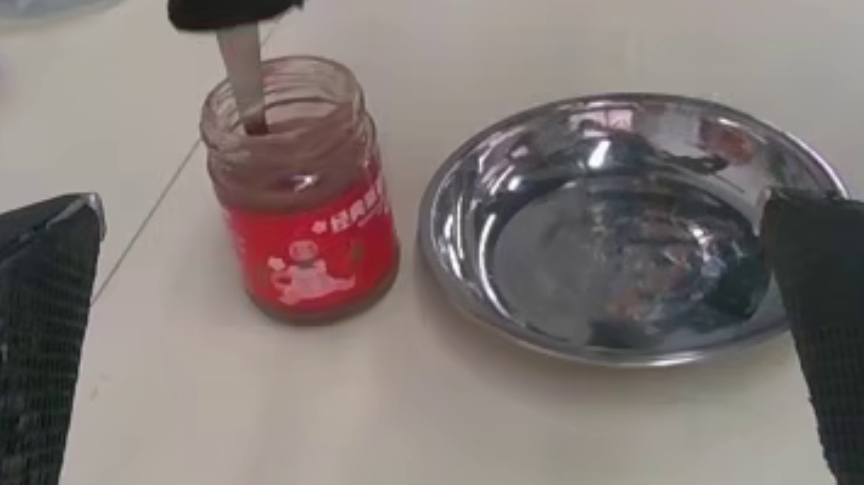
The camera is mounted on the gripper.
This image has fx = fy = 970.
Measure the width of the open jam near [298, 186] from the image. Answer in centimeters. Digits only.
5.3
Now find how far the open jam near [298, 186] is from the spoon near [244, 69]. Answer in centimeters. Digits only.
4.3
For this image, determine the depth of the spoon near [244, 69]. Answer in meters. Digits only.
0.315
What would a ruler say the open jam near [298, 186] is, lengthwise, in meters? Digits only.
0.091
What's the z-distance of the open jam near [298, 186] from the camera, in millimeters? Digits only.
303
